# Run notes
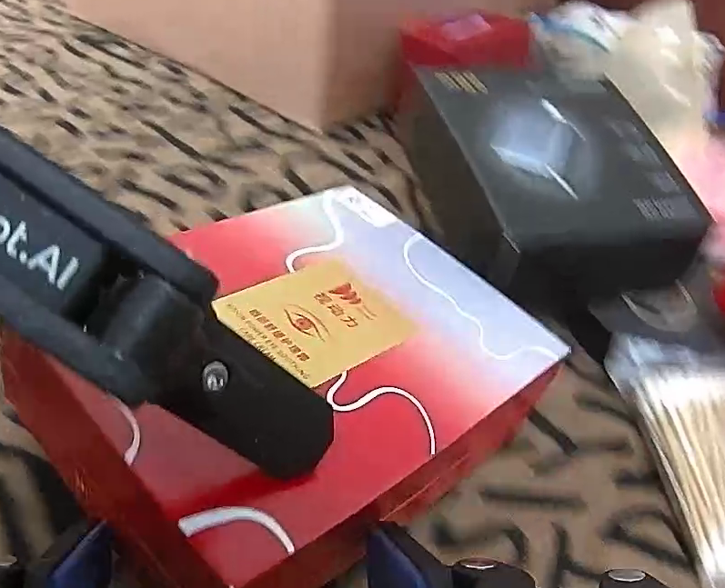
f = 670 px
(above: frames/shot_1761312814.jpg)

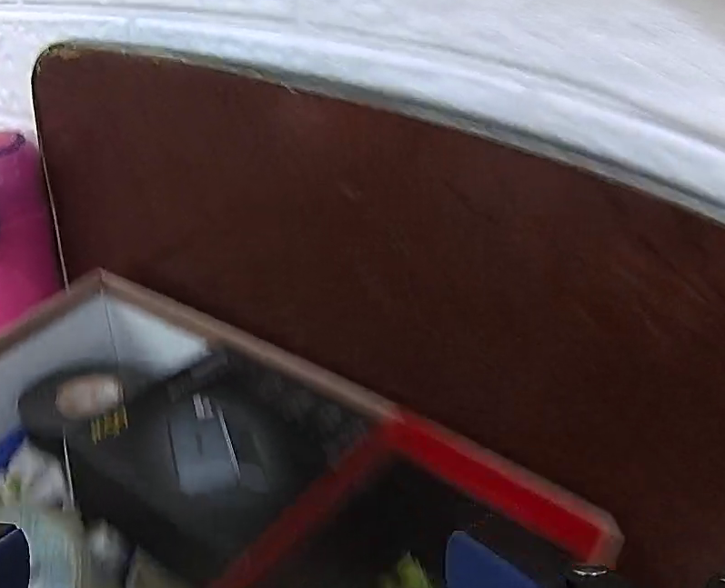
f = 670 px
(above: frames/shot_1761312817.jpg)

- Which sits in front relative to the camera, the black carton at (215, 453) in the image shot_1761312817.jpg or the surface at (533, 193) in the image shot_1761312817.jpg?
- The nearer one is the surface at (533, 193) in the image shot_1761312817.jpg.
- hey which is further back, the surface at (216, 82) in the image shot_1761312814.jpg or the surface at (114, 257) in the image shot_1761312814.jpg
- The surface at (216, 82) in the image shot_1761312814.jpg.
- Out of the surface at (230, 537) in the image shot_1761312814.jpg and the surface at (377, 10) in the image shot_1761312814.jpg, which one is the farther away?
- The surface at (377, 10) in the image shot_1761312814.jpg is further away.
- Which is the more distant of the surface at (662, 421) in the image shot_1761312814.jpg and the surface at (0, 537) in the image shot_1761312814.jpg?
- Looks like the surface at (662, 421) in the image shot_1761312814.jpg.
